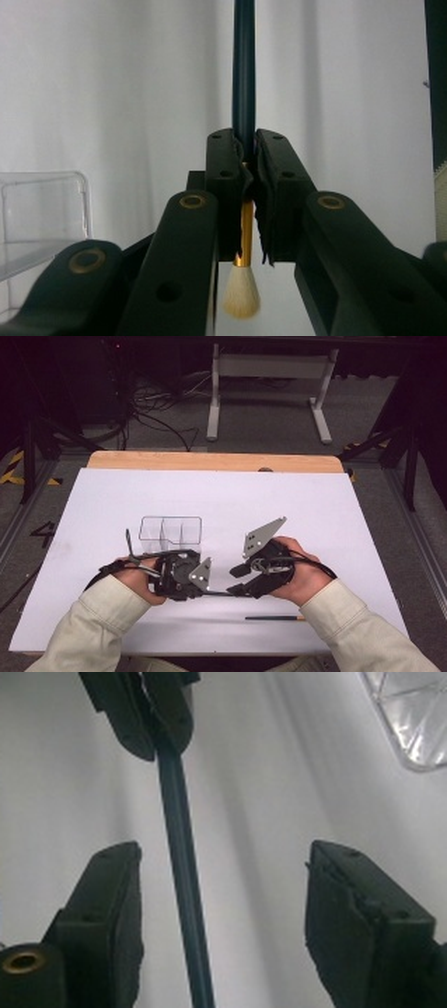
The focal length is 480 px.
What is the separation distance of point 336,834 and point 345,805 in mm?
15

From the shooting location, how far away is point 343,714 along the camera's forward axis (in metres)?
0.239

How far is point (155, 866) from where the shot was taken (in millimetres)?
213

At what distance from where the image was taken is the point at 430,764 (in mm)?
222

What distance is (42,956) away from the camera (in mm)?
67

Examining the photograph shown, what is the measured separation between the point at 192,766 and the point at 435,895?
0.121m

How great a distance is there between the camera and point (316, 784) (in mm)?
224

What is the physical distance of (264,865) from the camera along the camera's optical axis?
0.210 meters

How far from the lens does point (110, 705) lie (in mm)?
138

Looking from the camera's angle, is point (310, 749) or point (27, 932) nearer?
point (27, 932)

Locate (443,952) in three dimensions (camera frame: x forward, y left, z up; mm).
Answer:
(71, -32, -16)

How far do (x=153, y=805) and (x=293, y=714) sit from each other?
0.083m

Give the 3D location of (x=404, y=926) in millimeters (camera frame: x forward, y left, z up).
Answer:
(72, -26, -13)

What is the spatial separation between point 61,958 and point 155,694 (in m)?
0.093

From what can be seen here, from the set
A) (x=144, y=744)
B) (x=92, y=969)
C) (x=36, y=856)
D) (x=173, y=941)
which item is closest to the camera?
(x=92, y=969)

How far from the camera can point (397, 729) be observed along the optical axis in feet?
0.732

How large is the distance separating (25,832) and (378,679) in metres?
0.183

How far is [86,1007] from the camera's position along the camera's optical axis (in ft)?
0.232

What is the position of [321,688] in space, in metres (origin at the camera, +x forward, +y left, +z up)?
(0.246, -0.049, 0.077)

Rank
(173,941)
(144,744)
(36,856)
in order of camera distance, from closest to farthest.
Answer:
(144,744), (173,941), (36,856)

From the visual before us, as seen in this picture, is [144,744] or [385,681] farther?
[385,681]

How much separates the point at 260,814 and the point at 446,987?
0.157m

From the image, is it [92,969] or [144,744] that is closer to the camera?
[92,969]
